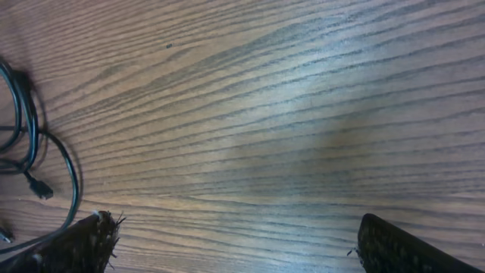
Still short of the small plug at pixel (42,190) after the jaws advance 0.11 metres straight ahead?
Yes
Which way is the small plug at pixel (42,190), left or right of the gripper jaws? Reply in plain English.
Hmm, left.
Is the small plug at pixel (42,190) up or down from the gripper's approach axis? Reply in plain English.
It's down in the gripper's frame.
